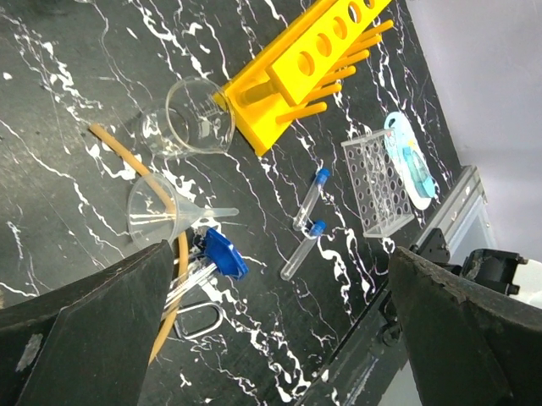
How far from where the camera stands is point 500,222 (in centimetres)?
74.2

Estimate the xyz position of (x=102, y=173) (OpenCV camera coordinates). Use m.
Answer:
(-0.135, -0.023, 0.297)

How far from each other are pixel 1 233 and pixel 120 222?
0.261ft

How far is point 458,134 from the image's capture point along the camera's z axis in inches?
26.48

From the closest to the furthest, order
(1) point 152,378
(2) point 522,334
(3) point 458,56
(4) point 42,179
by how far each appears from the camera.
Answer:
1. (2) point 522,334
2. (4) point 42,179
3. (1) point 152,378
4. (3) point 458,56

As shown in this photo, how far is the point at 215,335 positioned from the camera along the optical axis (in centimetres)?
35.4

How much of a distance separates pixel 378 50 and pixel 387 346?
1.423ft

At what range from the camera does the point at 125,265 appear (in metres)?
0.116

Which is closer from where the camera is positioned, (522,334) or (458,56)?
(522,334)

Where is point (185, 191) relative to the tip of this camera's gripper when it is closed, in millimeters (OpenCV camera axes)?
(-81, -30, 191)

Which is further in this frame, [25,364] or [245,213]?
[245,213]

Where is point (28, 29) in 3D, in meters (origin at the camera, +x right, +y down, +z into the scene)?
(-0.176, -0.126, 0.270)

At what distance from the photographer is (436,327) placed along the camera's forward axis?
0.101 metres

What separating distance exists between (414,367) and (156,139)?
277 millimetres

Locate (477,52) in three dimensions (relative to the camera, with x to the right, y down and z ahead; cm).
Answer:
(33.8, -24.6, 58.5)

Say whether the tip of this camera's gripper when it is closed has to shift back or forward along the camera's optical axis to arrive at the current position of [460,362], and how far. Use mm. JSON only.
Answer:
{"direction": "back", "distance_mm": 62}

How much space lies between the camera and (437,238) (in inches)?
23.92

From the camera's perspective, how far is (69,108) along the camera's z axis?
285 millimetres

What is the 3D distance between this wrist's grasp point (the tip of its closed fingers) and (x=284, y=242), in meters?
0.264

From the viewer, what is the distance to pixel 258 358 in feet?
1.262

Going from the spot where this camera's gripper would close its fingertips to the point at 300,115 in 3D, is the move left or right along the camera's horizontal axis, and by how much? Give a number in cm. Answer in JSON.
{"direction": "right", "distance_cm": 2.8}

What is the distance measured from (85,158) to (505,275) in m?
0.497

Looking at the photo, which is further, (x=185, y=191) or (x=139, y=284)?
(x=185, y=191)

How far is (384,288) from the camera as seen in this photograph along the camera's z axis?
526 mm

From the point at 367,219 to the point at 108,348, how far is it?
0.437 meters

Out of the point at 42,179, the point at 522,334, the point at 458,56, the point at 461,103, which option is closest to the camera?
the point at 522,334
